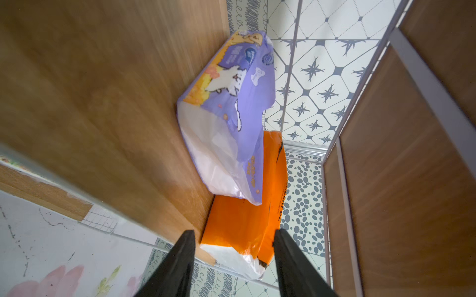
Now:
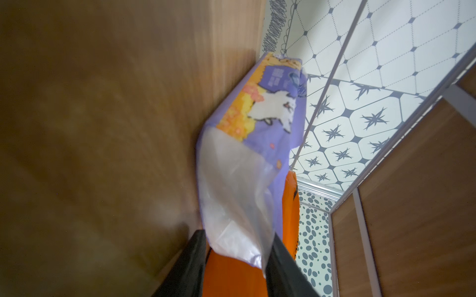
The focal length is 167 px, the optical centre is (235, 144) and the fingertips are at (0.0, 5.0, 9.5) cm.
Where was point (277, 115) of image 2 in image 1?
[226, 85]
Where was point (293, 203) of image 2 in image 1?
[277, 156]
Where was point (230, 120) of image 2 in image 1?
[192, 95]
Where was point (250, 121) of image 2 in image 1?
[206, 93]
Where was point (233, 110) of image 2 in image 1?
[195, 87]
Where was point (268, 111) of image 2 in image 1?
[220, 83]
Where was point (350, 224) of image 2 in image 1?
[334, 168]
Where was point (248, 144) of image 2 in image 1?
[203, 107]
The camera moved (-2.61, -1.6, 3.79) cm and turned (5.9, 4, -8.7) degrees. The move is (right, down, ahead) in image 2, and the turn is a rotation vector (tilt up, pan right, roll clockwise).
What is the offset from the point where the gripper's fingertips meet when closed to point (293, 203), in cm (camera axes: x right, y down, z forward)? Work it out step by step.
Match in image 1: (277, 156)
Lens distortion: small
Without the rotation = (277, 156) rotated by (-5.9, -4, 8.7) degrees = (262, 178)
Disparity in x = 262 − 293 = -31 px
Pixels from centre = 262 − 235 = 27 px
Depth = (focal length × move right − pixels from centre × move ahead) / disparity = (167 × (-2.61) − 27 × 3.79) / (-31) = (-435.87 − 102.33) / (-31) = -538.2 / (-31) = 17.4 cm
Right of the camera ≈ 6.1 cm
Down from the camera ≈ 5.7 cm
Offset = (right, down, depth) − fingertips = (6.1, 5.7, 17.4) − (0.0, 5.0, 9.5) = (6.1, 0.7, 7.9) cm
Between the fingers? no
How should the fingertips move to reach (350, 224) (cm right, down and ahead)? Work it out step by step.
Match in image 1: (334, 168)
Lens distortion: small
Without the rotation = (334, 168) rotated by (-5.9, -4, 8.7) degrees = (315, 198)
Disparity in x = 315 − 350 = -35 px
Pixels from centre = 315 − 235 = 80 px
Depth = (focal length × move right − pixels from centre × move ahead) / disparity = (167 × (-2.61) − 80 × 3.79) / (-35) = (-435.87 − 303.2) / (-35) = -739.07 / (-35) = 21.1 cm
Right of the camera ≈ 14.6 cm
Down from the camera ≈ 9.5 cm
Offset = (right, down, depth) − fingertips = (14.6, 9.5, 21.1) − (0.0, 5.0, 9.5) = (14.6, 4.5, 11.6) cm
Between the fingers? no
